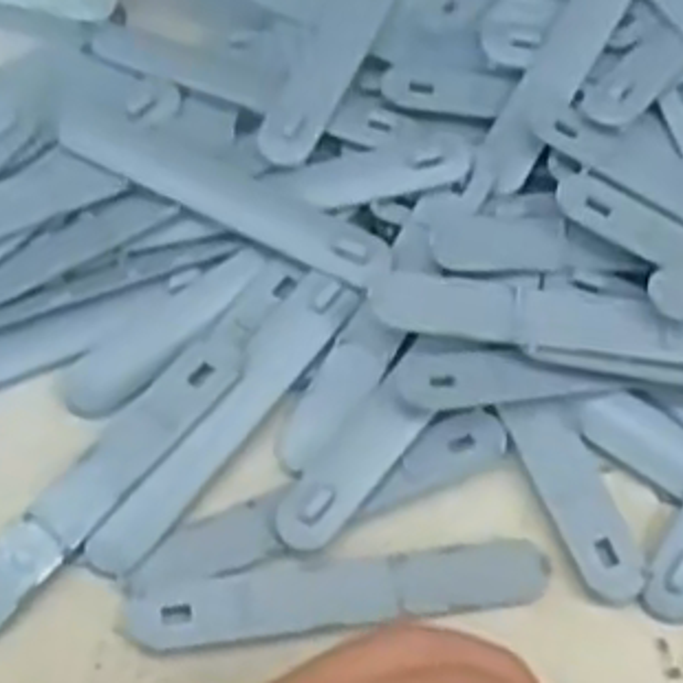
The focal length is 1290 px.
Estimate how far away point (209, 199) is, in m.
0.329
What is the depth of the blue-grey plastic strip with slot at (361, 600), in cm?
29.5
